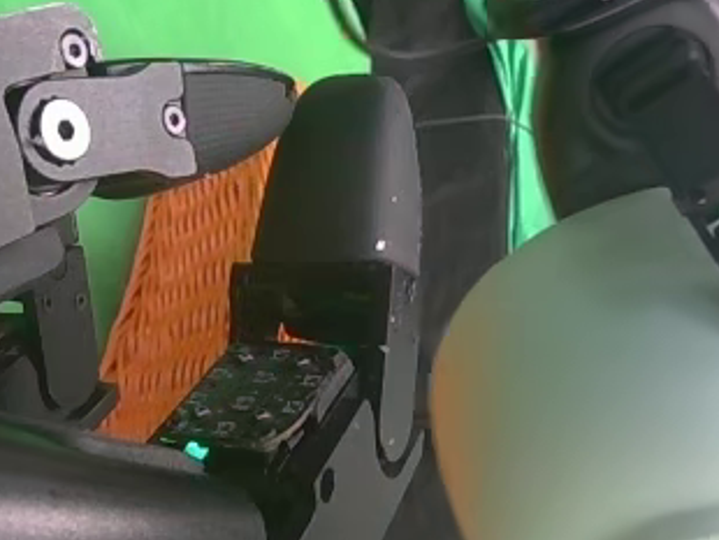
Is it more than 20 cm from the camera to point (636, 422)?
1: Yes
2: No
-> 1
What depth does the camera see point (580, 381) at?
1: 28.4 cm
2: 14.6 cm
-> 1
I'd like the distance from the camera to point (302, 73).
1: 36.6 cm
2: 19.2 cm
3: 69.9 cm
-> 3
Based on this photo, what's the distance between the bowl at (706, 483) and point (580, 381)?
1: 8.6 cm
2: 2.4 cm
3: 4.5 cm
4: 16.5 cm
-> 3
